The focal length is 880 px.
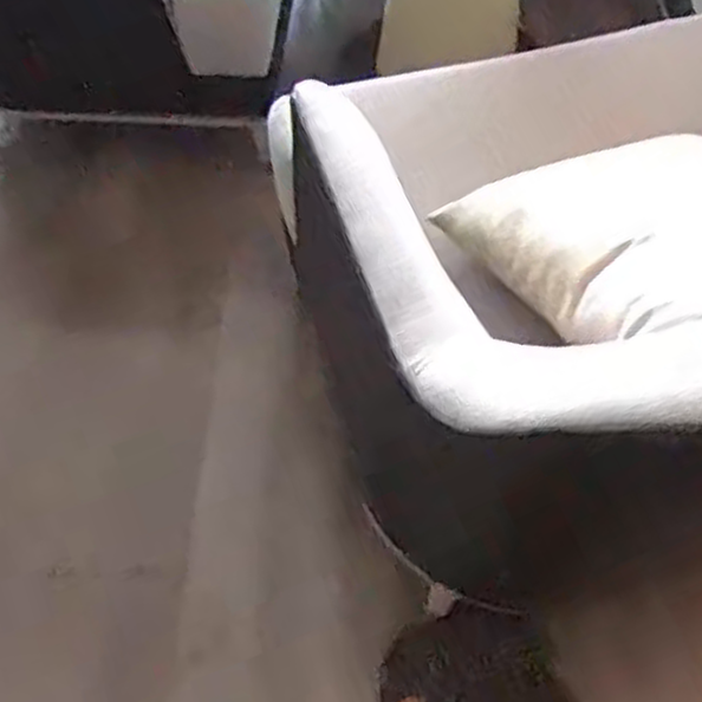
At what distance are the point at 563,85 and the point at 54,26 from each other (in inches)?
36.78

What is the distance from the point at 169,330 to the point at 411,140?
673 mm

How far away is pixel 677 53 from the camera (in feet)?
4.111

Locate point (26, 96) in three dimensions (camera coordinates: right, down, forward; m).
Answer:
(-0.642, -0.505, 1.720)

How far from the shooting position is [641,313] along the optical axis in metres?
0.782

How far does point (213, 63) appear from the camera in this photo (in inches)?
61.84

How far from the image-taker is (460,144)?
1273 millimetres

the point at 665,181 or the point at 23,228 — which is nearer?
the point at 665,181

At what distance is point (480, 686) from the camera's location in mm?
1186

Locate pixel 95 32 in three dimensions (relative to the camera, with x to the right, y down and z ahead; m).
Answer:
(-0.465, -0.579, 1.562)

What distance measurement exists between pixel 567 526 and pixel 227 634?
60.7cm

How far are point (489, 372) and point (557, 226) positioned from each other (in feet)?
0.775

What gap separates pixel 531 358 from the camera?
723 mm

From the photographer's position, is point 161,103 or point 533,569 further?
point 161,103

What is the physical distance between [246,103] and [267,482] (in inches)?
27.88

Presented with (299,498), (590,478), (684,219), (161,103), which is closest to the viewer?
(684,219)

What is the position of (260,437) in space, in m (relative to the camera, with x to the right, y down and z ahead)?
(-0.156, 0.147, 1.576)

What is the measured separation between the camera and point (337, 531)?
59.26 inches

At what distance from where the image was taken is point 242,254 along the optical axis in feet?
5.503

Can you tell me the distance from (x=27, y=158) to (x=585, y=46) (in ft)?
3.786

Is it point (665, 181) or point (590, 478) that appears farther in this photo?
point (590, 478)

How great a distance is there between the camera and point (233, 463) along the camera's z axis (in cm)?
158.2

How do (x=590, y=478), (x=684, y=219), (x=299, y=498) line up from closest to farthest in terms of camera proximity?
(x=684, y=219) < (x=590, y=478) < (x=299, y=498)
